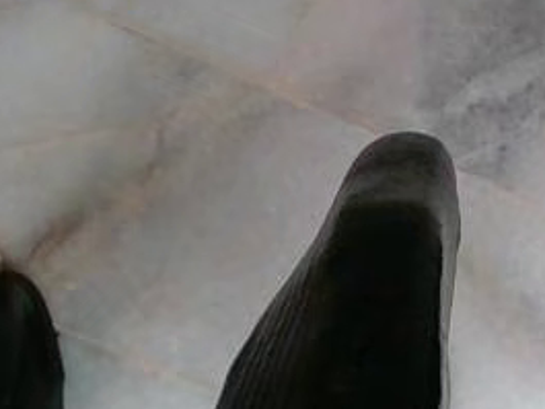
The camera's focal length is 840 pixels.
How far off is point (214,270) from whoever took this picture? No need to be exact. Approximately 0.68 m
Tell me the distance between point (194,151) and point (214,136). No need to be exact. Approximately 0.02 m
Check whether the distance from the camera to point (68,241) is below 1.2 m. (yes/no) Yes
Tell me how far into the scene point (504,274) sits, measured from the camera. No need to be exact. Approximately 0.64 m
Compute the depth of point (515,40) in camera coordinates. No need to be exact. Approximately 0.65 m
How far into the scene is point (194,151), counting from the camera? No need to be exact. Approximately 0.69 m
